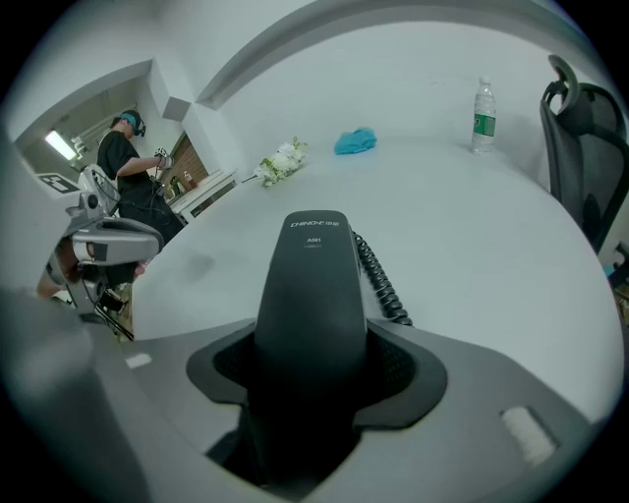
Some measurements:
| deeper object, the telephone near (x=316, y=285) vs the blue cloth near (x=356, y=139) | The blue cloth |
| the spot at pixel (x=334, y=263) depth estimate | 98 millimeters |
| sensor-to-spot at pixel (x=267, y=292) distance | 85 millimeters |
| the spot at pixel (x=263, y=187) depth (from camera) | 416 millimeters |
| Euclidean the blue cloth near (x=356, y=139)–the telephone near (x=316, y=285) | 535 millimeters |
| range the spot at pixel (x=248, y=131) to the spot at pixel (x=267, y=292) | 1380 millimeters |
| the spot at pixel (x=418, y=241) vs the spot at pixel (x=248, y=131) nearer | The spot at pixel (x=418, y=241) |
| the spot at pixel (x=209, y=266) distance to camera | 213 millimeters |
